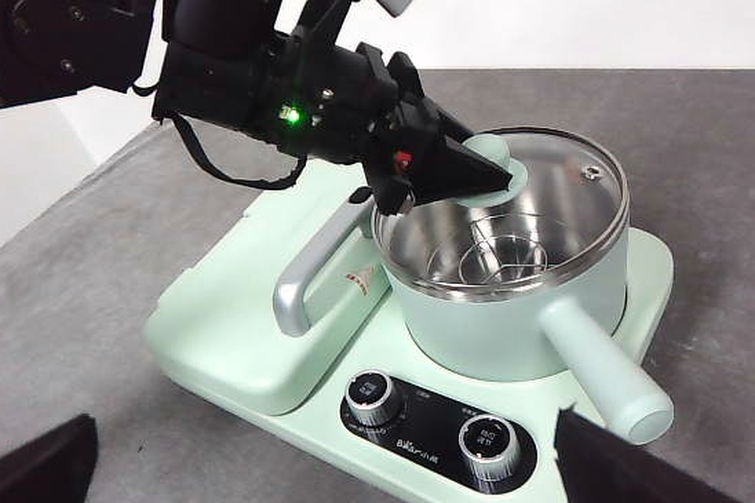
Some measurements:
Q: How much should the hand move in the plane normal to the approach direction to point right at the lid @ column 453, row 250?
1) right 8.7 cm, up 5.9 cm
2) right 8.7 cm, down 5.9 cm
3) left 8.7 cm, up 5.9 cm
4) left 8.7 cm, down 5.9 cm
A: 2
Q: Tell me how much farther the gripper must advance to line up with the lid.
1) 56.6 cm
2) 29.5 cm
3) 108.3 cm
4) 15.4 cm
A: 2
